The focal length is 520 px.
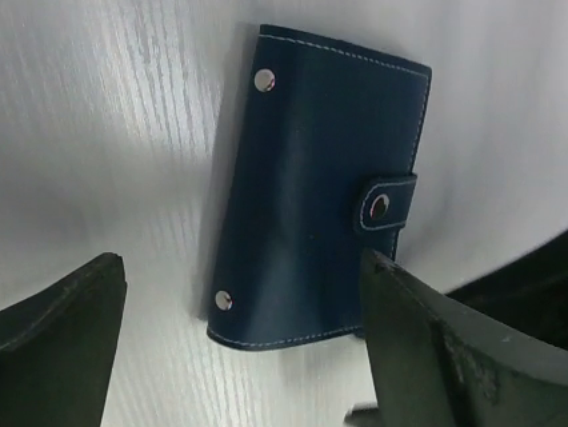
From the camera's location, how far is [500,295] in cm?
19.9

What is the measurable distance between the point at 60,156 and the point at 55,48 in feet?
0.09

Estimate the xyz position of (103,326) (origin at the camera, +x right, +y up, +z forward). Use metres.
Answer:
(-0.044, -0.027, 0.123)

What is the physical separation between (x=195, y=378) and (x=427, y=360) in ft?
0.39

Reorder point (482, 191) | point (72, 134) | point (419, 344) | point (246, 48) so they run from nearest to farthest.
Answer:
point (419, 344), point (72, 134), point (246, 48), point (482, 191)

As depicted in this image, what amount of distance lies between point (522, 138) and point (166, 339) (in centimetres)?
19.8

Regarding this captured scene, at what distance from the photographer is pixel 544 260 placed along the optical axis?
0.19 meters

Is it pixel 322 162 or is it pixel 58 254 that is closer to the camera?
pixel 58 254

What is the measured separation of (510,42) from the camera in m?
0.23

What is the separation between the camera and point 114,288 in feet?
0.43

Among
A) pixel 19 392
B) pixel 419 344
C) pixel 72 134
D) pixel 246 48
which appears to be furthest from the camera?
pixel 246 48

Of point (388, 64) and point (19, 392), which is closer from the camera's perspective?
point (19, 392)

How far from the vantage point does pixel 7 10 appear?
4.60 inches

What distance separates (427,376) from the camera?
0.10 meters

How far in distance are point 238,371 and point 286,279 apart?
0.168 ft

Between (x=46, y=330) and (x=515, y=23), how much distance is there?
22.8 cm

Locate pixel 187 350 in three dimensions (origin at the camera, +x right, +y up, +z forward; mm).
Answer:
(-35, -49, 185)

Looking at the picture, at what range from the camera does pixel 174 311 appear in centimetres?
17.6

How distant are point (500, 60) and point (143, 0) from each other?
166mm

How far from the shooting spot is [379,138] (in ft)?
0.60

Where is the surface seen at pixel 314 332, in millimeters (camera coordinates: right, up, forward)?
(10, -44, 194)

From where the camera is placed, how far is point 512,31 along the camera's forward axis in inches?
9.19
